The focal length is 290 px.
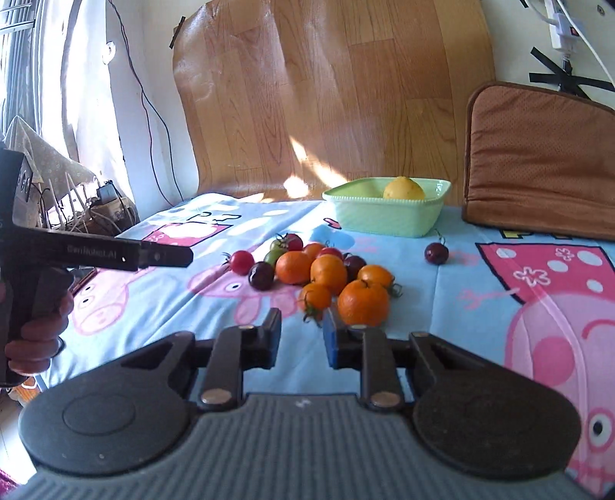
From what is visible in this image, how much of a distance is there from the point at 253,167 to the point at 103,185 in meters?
0.466

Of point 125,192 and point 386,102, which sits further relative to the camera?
point 125,192

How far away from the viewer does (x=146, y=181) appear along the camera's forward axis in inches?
30.53

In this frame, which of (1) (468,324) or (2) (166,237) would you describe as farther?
(2) (166,237)

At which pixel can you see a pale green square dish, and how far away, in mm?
(384, 221), 358 mm

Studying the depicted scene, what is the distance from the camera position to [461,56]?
0.347 m

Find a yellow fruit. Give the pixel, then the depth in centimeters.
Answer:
[404,189], 39.9 centimeters

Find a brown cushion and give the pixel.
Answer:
[538, 162]

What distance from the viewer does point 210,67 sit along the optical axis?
1.924 ft

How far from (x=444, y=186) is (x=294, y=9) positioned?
46.4 cm

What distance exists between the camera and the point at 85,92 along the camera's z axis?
660mm

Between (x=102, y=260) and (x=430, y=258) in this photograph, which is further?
(x=430, y=258)

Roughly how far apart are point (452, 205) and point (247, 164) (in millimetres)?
482

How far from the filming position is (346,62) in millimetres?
451

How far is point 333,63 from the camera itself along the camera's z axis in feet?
1.526

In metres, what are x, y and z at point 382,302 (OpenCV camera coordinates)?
(0.060, 0.040, 0.203)

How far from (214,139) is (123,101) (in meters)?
0.332

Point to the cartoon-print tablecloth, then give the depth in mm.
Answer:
[480,307], 202 mm

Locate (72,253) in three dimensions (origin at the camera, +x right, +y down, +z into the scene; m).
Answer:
(-0.136, 0.003, 0.131)

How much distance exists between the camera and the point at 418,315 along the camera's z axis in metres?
0.215

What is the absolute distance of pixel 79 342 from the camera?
9.40 inches
